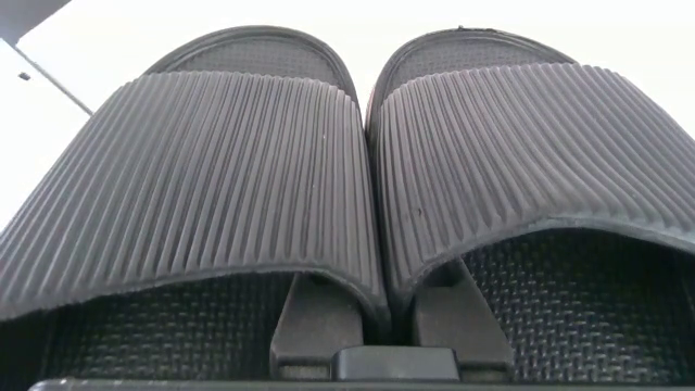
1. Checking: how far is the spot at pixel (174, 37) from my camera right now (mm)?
359 mm or so.
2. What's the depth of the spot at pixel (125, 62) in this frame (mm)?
About 357 mm from the camera.
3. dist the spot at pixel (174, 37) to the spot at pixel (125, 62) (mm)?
It's about 55 mm.
